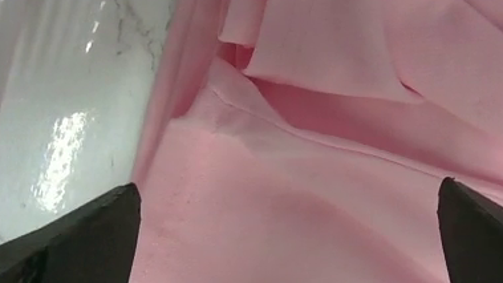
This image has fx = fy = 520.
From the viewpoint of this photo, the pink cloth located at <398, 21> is 19.5 cm away.
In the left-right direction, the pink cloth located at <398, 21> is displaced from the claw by 4.2 cm to the right.
